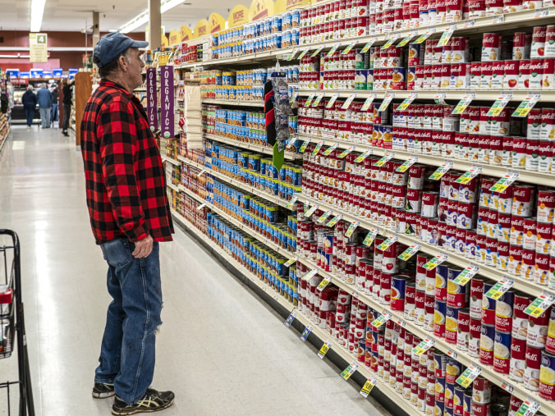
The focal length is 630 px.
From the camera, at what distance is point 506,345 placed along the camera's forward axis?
250 centimetres

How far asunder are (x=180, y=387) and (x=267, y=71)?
2.52 meters

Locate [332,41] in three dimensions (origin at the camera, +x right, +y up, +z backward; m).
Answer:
(0.33, 0.99, -3.73)

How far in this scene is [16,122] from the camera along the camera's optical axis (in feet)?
95.9

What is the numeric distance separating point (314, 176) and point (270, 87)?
75cm

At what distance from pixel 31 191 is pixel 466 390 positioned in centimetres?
916

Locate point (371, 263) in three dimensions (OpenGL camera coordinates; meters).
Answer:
(0.53, -0.32, -3.56)

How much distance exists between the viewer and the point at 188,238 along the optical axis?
24.6 ft

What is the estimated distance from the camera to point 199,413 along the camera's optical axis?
11.1ft

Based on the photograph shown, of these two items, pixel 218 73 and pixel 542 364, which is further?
pixel 218 73

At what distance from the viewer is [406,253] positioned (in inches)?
120

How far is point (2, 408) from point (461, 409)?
92.7 inches

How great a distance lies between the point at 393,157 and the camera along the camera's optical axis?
3133mm

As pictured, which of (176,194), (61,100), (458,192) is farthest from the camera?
(61,100)

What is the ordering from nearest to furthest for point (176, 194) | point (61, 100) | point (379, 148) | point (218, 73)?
point (379, 148) → point (218, 73) → point (176, 194) → point (61, 100)

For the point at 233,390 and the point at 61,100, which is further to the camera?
the point at 61,100

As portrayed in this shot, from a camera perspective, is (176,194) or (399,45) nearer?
(399,45)

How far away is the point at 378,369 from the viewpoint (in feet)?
11.5

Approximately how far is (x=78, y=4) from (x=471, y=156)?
54.1 ft

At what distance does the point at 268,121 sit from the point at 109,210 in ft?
5.31

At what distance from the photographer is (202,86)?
681 cm

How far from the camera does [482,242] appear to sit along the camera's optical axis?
2.60m

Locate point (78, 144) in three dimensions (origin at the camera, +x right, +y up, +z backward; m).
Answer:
(-5.52, 1.78, -17.42)
